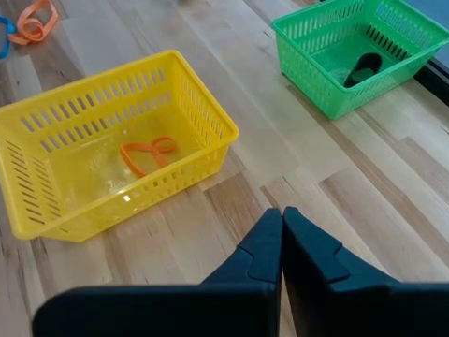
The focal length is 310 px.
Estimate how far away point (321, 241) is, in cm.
7.6
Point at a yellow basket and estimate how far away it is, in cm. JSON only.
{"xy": [110, 140], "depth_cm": 27.5}
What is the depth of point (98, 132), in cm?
27.2
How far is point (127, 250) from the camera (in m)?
0.229
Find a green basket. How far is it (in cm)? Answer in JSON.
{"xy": [361, 51], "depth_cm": 36.1}
